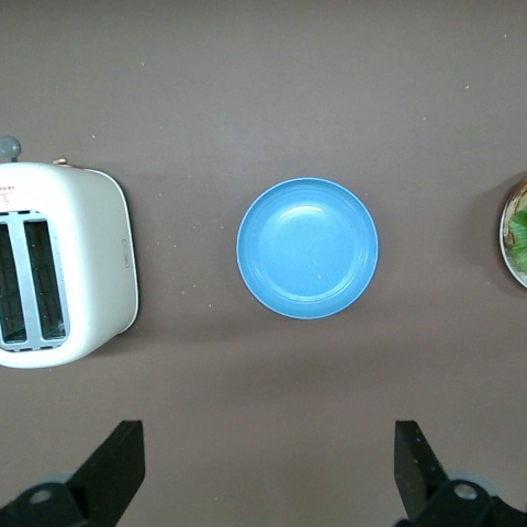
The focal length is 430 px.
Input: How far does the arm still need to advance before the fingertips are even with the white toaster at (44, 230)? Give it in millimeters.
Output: Roughly 319 mm.
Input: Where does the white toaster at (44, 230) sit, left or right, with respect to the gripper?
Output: Left.
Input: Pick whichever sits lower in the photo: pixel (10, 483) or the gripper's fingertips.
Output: Pixel (10, 483).
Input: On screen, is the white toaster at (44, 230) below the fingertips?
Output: No.
